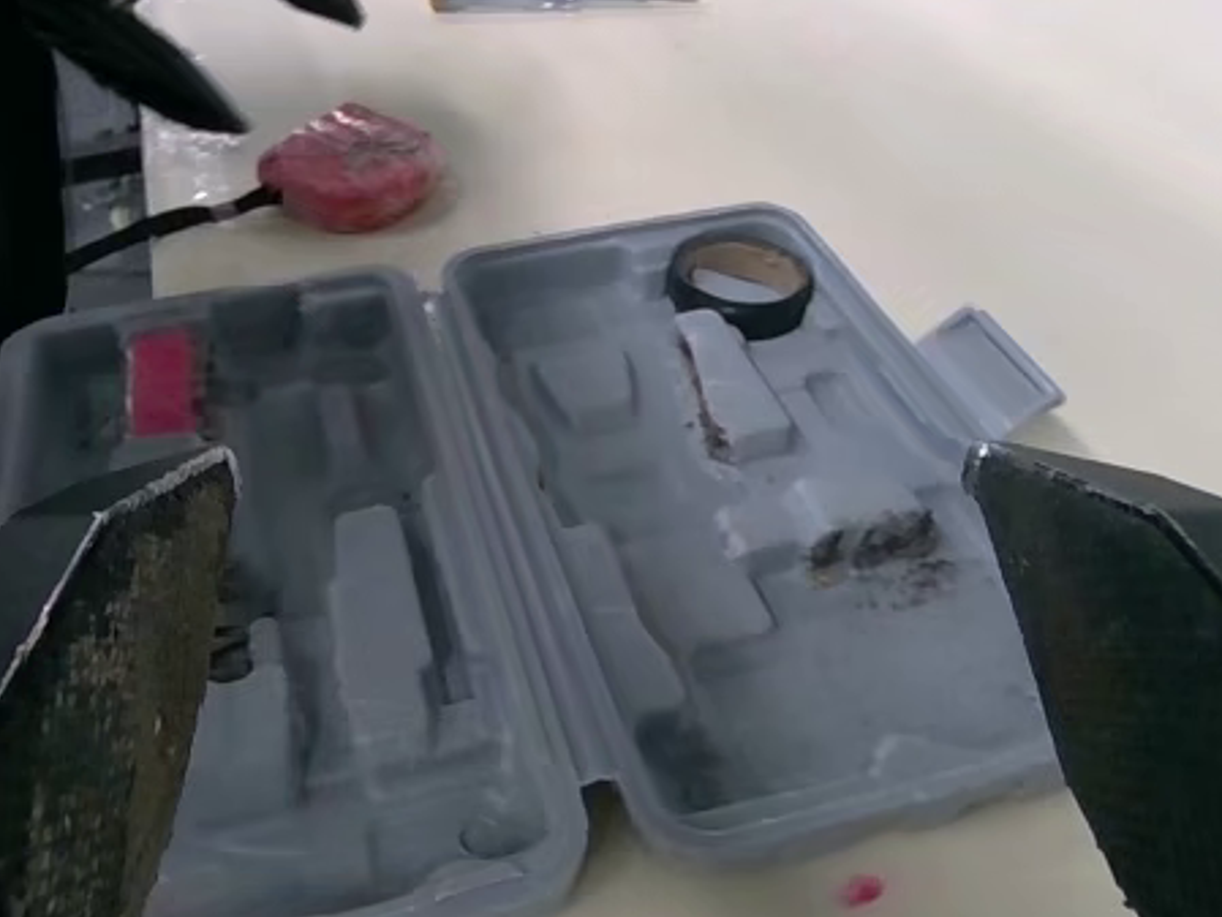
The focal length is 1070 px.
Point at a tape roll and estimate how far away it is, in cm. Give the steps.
Position in the image: (738, 278)
Edges: (673, 256), (807, 310)
Size in pixels = √((807 - 673)² + (310 - 256)²) = 144 px
Real size ≈ 4.4 cm
Distance = focal length · real size / size in pixels = 1070 · 4.4 / 144 = 32.7 cm
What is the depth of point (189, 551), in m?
0.089
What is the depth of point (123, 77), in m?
0.348
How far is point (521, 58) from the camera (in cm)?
49.6
